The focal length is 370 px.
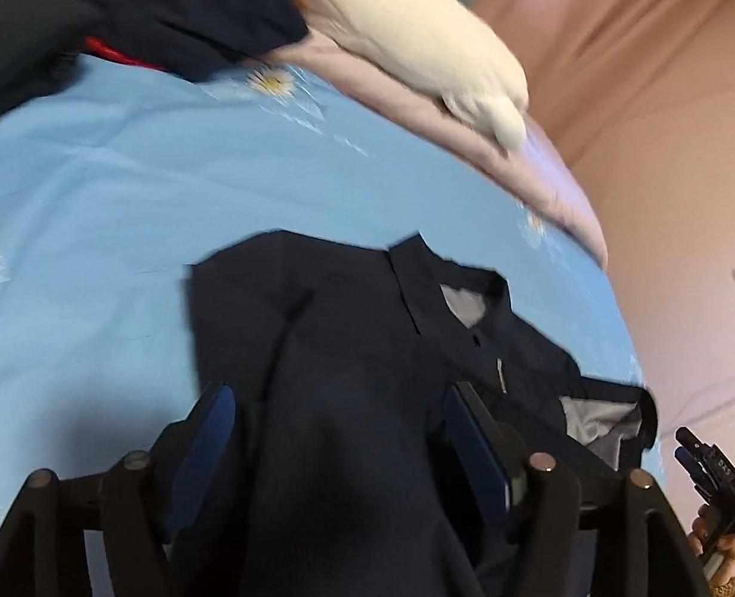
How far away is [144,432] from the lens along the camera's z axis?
0.572 ft

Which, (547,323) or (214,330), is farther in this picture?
(547,323)

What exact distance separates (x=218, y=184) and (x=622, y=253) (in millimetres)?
1425

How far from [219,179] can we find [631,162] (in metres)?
1.61

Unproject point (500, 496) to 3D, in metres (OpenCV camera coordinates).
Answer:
(0.031, 0.044, 0.070)

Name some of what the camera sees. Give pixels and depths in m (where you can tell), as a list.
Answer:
- lilac quilt (541, 185): 0.753 m
- bed (136, 191): 0.252 m
- dark navy shirt (344, 381)

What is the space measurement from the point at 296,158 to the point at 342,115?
16.8 centimetres

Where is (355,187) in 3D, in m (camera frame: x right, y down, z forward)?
(-0.013, -0.133, 0.424)

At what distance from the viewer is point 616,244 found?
47.22 inches

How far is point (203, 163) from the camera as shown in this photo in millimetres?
310

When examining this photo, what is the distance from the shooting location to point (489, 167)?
68.9cm

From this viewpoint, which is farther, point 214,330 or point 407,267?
point 407,267

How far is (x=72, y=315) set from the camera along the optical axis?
7.05 inches

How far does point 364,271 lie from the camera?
335mm

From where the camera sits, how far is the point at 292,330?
227 millimetres

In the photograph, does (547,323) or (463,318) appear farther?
(547,323)

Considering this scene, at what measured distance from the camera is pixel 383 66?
1.785 ft

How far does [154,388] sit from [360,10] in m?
0.61
